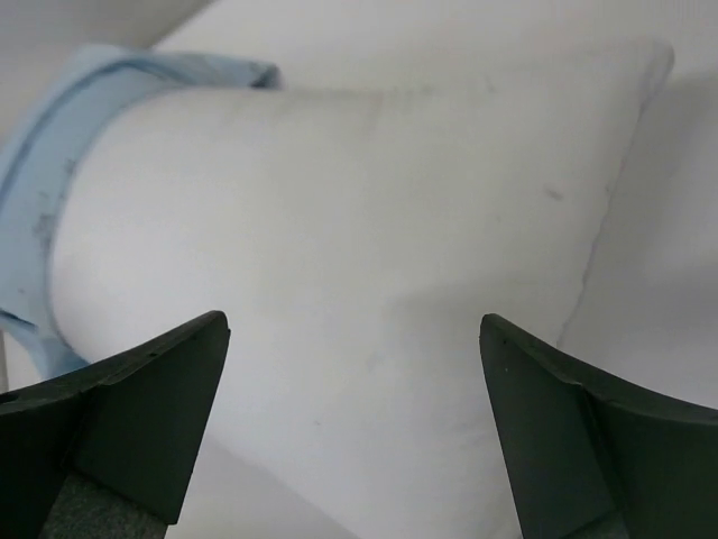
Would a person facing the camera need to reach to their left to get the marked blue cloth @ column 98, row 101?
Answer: no
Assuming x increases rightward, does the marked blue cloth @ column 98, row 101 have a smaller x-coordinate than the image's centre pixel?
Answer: yes
